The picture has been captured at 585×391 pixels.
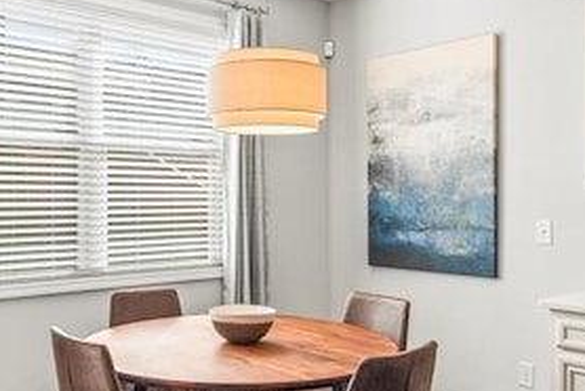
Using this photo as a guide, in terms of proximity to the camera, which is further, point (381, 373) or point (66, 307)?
point (66, 307)

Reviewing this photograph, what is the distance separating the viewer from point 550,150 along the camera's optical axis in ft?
11.8

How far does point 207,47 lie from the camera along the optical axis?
410 centimetres

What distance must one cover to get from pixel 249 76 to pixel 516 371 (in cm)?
236

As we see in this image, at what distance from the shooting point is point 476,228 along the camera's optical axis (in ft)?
12.7

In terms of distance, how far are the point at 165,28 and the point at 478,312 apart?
238 cm

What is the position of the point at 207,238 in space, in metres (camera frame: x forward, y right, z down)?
(4.12, -0.52, 0.26)

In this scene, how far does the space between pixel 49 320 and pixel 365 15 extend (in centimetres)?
273

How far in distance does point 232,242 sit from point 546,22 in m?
2.07

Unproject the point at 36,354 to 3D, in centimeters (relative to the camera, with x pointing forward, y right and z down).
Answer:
(333, -127, 79)

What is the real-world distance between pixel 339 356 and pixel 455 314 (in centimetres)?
186

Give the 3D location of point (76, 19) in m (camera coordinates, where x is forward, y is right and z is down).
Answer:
(3.51, -1.11, -0.90)

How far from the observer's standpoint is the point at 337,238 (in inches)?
186

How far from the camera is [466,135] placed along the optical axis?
3928 millimetres

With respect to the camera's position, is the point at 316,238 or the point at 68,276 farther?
the point at 316,238

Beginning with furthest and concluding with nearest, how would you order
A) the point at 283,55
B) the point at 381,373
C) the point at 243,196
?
the point at 243,196 > the point at 283,55 > the point at 381,373

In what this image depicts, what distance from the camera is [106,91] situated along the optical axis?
3.64m

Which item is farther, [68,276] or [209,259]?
[209,259]

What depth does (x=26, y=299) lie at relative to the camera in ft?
10.8

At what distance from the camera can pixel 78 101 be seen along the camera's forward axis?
3.52 m

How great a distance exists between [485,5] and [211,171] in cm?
182

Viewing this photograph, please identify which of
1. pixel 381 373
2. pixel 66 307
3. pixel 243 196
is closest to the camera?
pixel 381 373

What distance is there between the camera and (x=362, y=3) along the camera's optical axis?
180 inches
